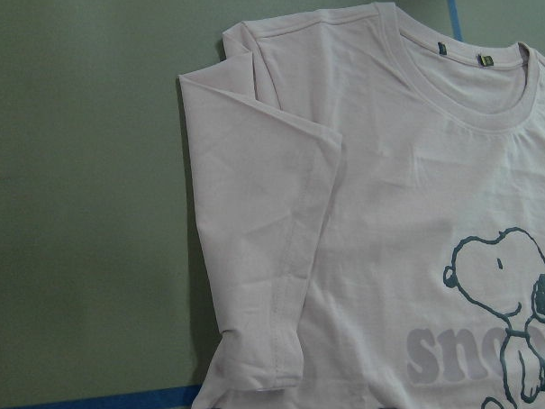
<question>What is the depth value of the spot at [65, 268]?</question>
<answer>22.2 cm.</answer>
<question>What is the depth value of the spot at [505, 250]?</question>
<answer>34.3 cm.</answer>
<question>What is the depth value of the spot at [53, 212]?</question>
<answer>22.7 cm.</answer>
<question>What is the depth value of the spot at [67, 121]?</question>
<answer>24.1 cm.</answer>
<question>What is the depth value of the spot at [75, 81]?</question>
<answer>24.9 cm.</answer>
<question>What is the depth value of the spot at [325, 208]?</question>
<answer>28.7 cm.</answer>
